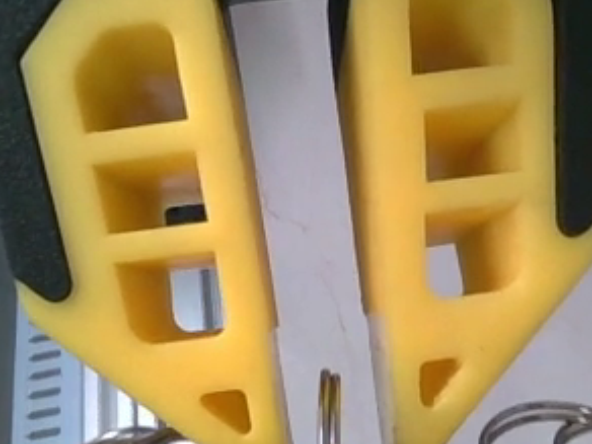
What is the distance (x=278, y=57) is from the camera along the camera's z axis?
512 millimetres

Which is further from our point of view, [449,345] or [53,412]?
[53,412]

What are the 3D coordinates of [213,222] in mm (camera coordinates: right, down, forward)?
(-9, 0, 85)

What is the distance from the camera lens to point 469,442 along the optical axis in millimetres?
378

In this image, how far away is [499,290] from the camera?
0.306 feet

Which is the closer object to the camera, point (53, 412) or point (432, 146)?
point (432, 146)

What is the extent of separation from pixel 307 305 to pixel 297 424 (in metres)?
0.064

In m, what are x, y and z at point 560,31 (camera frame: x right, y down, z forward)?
(0.029, -0.021, 0.085)

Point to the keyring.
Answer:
[327, 412]

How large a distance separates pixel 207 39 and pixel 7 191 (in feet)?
0.086

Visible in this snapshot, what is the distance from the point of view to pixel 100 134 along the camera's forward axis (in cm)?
8.3

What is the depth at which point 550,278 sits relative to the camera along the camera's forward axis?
9.1 cm

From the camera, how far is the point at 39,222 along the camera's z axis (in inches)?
3.31

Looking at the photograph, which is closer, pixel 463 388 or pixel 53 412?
pixel 463 388

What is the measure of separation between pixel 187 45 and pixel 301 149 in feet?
1.298

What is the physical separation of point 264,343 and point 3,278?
16.44 inches

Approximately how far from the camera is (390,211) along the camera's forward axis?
90 millimetres

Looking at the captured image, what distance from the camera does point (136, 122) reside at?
94 millimetres
